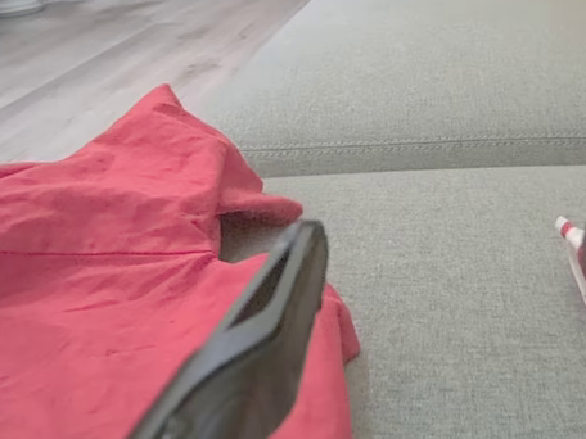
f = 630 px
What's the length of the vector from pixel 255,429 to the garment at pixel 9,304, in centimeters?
23.5 centimeters

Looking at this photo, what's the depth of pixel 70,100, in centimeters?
198.5 centimeters

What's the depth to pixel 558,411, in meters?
0.220 meters

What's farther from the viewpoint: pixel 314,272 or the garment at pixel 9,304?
the garment at pixel 9,304

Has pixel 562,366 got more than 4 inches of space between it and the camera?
yes

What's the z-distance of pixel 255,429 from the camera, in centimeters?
8.2 centimeters

